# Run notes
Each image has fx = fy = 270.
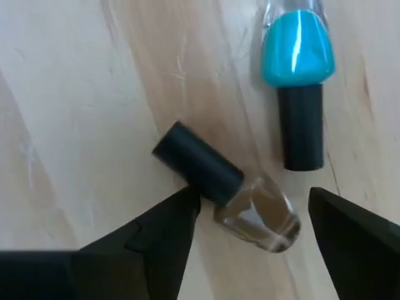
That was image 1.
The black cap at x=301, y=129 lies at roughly 90 millimetres from the camera.
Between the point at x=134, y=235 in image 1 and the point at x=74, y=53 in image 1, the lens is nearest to the point at x=134, y=235 in image 1.
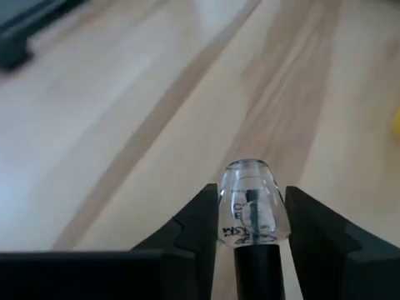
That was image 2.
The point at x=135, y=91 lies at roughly 201 millimetres from the camera.
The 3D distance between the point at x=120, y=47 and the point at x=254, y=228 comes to 200 millimetres.
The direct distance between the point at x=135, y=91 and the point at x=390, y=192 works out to 181 millimetres.
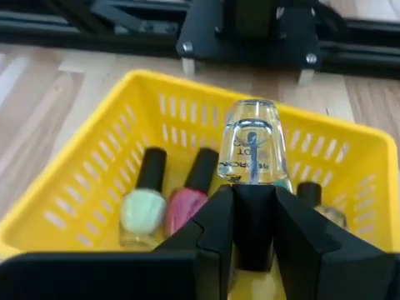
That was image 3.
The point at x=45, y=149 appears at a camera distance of 206 millimetres.
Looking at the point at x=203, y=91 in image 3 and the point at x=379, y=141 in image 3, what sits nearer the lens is the point at x=379, y=141 in image 3.
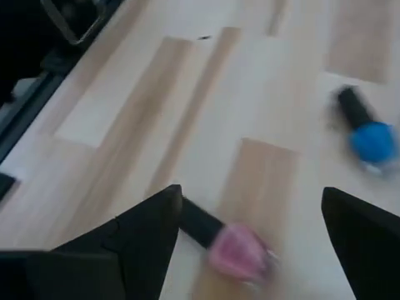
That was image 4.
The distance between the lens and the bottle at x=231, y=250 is 138 millimetres.
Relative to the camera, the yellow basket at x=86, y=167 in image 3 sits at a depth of 143 millimetres.
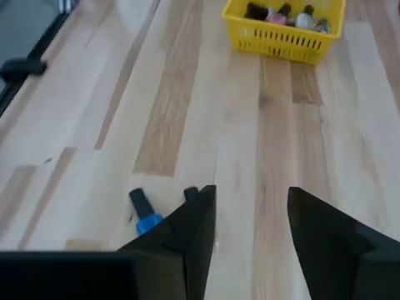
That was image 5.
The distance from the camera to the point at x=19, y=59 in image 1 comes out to 96 millimetres.
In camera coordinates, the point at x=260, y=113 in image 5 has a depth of 336 millimetres.
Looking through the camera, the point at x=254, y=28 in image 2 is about 244 millimetres away.
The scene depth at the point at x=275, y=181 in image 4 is 167 millimetres.
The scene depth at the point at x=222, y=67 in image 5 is 385 millimetres.
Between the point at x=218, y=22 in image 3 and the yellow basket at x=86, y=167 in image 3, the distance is 186 millimetres.
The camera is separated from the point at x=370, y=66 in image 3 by 236 millimetres.
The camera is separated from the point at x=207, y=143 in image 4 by 185 millimetres.
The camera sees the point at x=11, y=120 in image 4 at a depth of 206 millimetres.
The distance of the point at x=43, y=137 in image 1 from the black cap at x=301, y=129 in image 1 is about 91 millimetres.
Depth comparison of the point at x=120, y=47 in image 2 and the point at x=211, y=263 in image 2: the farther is the point at x=120, y=47 in image 2.
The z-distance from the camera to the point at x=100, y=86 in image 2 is 205 millimetres.
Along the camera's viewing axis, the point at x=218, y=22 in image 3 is 253 millimetres out.
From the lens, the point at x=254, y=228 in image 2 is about 87 millimetres away.
